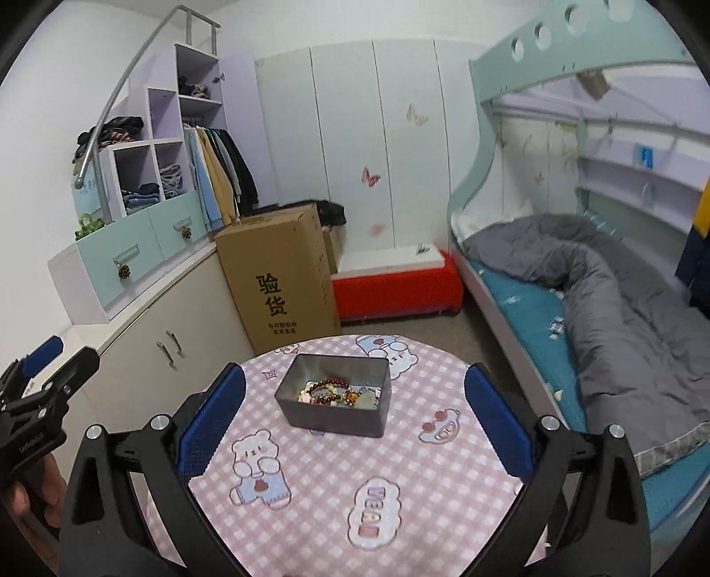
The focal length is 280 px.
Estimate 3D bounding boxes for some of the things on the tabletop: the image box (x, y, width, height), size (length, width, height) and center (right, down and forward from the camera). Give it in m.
- gray rectangular box: [275, 354, 116, 83], [0.160, 0.104, 0.059], [-0.027, 0.154, 0.372] m

